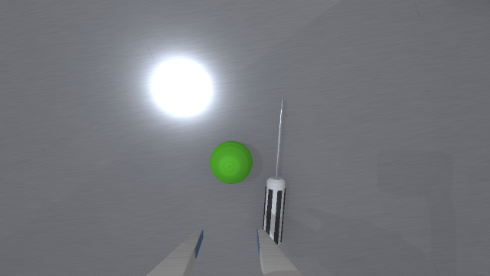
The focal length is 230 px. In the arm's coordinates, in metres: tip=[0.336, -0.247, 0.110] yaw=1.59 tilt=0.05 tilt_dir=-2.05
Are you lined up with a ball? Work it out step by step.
Ball: pixel (231, 162)
Where the gripper would land: (241, 179)
Offset right in the picture ≈ -0.005 m
Offset up in the picture ≈ 0.028 m
Picture right, in the arm's axes = (cos(yaw), sin(yaw)) = (cos(1.59), sin(1.59)) = (-0.019, 1.000)
Picture up, in the arm's axes = (-sin(yaw), cos(yaw)) = (-1.000, -0.019)
Move = offset right × picture right + offset up × picture up = -0.005 × (-0.019, 1.000) + 0.028 × (-1.000, -0.019) = (-0.028, -0.006) m
New position = tip + move = (0.336, -0.247) + (-0.028, -0.006) = (0.308, -0.253) m
Distance to move = √((-0.028)² + (-0.006)²) = 0.029 m
Lined up (within 0.02 m)? 0.029 ≥ 0.02, so no
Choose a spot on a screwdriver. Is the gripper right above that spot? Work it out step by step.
Screwdriver: pixel (275, 196)
Where the gripper would land: (241, 179)
Offset right in the picture ≈ 0.036 m
Offset up in the picture ≈ -0.012 m
Picture right, in the arm's axes = (cos(yaw), sin(yaw)) = (cos(1.59), sin(1.59)) = (-0.019, 1.000)
Picture up, in the arm's axes = (-sin(yaw), cos(yaw)) = (-1.000, -0.019)
Move = offset right × picture right + offset up × picture up = 0.036 × (-0.019, 1.000) + (-0.012) × (-1.000, -0.019) = (0.011, 0.036) m
New position = tip + move = (0.336, -0.247) + (0.011, 0.036) = (0.347, -0.211) m
Distance to move = √(0.011² + 0.036²) = 0.038 m
Lined up (within 0.02 m)? 0.038 ≥ 0.02, so no
